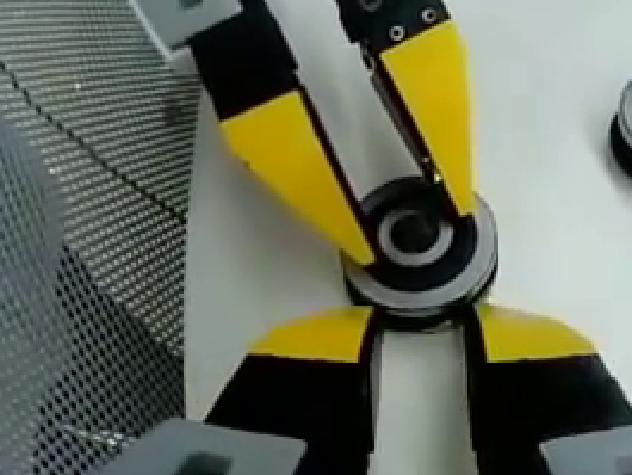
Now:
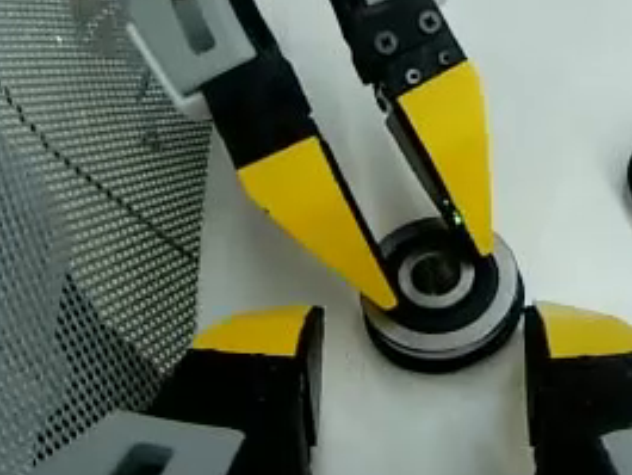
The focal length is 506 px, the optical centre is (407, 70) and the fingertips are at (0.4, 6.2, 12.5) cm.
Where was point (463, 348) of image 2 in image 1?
[438, 307]
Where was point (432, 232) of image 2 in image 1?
[413, 191]
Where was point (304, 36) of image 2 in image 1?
out of view
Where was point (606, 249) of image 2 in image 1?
[585, 209]
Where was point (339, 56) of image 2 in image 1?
[327, 14]
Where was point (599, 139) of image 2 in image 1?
[583, 98]
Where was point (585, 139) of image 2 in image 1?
[569, 98]
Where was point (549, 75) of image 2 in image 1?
[535, 35]
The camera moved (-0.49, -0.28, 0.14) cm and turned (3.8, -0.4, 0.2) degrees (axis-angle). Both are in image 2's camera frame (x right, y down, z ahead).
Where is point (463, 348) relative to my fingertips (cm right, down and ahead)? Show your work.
In image 1: (438, 307)
Lens distortion: too large to triangulate
Estimated depth ≈ 10.7 cm
Right of the camera ≈ 1.3 cm
Down from the camera ≈ 6.6 cm
Offset = (right, down, depth) − fingertips = (1.3, 6.6, 10.7) − (0.4, 6.2, 12.5) = (0.9, 0.4, -1.8) cm
Between the fingers? yes
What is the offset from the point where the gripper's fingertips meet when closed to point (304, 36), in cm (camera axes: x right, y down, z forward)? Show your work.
In image 1: out of view, so can't triangulate
Estimated depth ≈ 26.0 cm
Right of the camera = (x − centre x) × depth ÷ focal length = (304 − 407) × 26.0 ÷ 506 = -5.3 cm
Down from the camera = (y − centre y) × depth ÷ focal length = (36 − 70) × 26.0 ÷ 506 = -1.7 cm
Offset = (right, down, depth) − fingertips = (-5.3, -1.7, 26.0) − (0.4, 6.2, 12.5) = (-5.7, -7.9, 13.5) cm
Between the fingers? no
